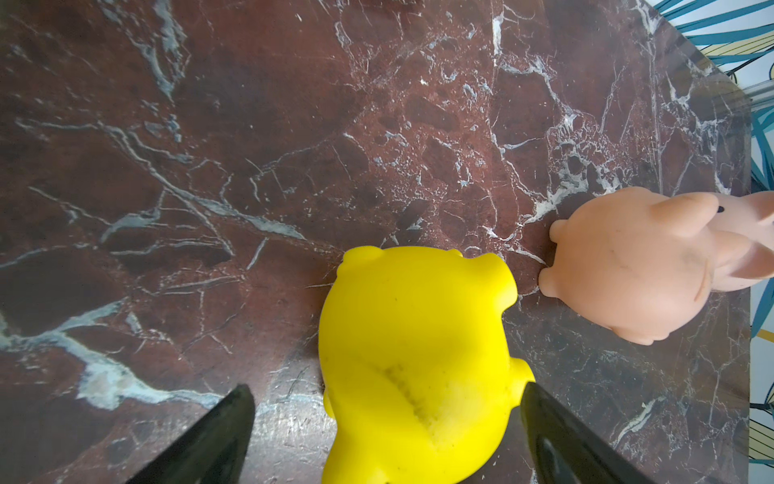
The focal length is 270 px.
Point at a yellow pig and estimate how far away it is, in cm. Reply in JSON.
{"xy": [415, 356], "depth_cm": 11.7}
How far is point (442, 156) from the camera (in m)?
0.231
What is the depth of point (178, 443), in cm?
6.8
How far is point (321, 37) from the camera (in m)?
0.192
